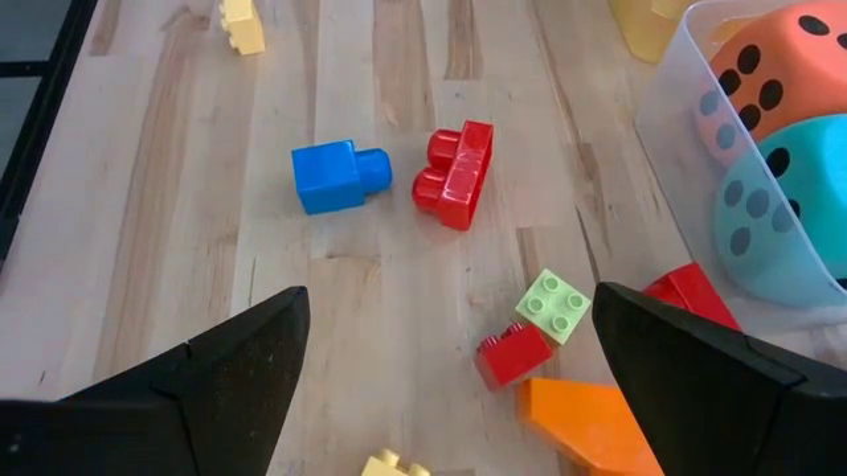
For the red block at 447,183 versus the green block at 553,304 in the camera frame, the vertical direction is up.
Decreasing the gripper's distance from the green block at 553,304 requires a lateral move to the right.
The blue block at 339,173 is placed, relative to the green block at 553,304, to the left in this shot.
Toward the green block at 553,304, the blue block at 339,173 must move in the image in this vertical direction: down.
